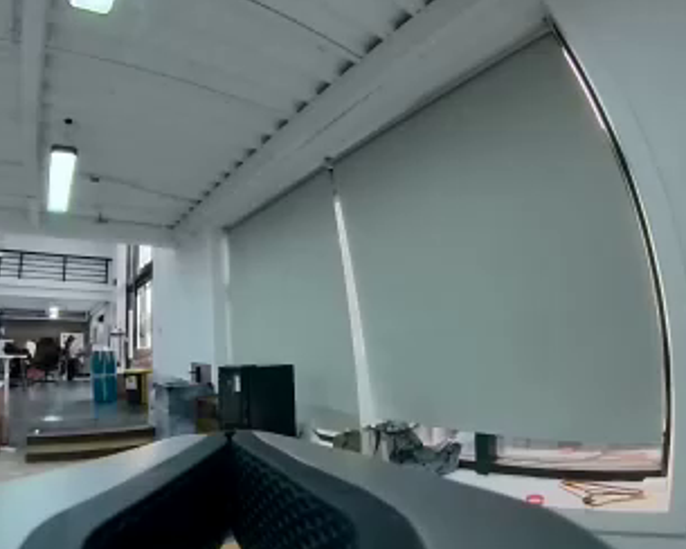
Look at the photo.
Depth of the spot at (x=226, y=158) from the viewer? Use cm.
Somewhere near 300.1 cm.
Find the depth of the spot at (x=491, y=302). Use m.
About 1.852 m.
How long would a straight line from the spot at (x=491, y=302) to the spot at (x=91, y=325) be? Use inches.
264.5 in
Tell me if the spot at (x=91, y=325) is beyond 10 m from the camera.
Nope
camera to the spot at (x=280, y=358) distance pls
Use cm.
307.7 cm or so.
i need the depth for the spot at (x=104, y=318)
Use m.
Its depth is about 5.359 m.
